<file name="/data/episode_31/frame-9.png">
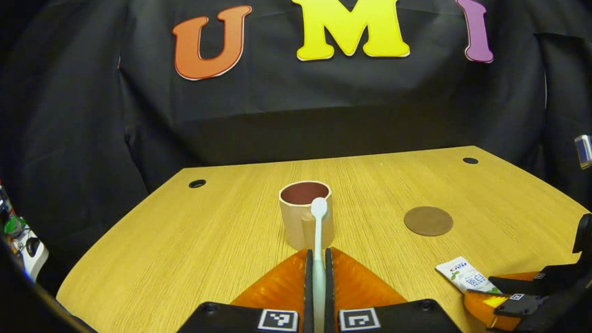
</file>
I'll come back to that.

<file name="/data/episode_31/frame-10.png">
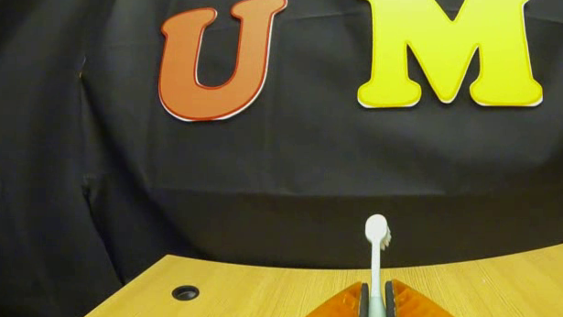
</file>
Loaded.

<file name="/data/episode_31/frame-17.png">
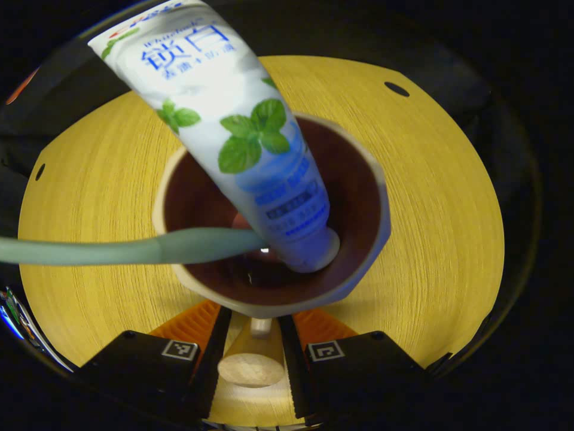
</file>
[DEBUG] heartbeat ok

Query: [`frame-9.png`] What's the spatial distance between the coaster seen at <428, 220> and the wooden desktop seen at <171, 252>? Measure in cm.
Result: distance from the coaster seen at <428, 220> to the wooden desktop seen at <171, 252> is roughly 46 cm
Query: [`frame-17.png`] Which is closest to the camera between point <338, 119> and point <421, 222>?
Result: Of the two, point <338, 119> and point <421, 222>, the one nearest the camera is point <421, 222>.
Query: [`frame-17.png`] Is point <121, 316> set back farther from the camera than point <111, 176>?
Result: No.
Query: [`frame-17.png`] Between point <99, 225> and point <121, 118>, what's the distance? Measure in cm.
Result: The distance separating point <99, 225> and point <121, 118> is roughly 19 cm.
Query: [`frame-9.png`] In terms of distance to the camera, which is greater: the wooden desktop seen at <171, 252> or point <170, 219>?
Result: From the camera's viewpoint, the farther of the wooden desktop seen at <171, 252> and point <170, 219> is point <170, 219>.
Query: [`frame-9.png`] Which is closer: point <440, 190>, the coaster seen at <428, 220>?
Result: Comparing point <440, 190> with the coaster seen at <428, 220>, the nearer to the camera is the coaster seen at <428, 220>.
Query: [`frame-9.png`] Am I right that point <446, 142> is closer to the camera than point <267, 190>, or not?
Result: No.
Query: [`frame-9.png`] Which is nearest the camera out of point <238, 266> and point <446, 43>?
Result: In the comparison between point <238, 266> and point <446, 43>, the closer to the camera is point <238, 266>.
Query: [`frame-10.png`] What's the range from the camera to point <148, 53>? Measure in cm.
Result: The z-distance from the camera to point <148, 53> is 61 cm.
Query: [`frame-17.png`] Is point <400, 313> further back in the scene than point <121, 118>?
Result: No.
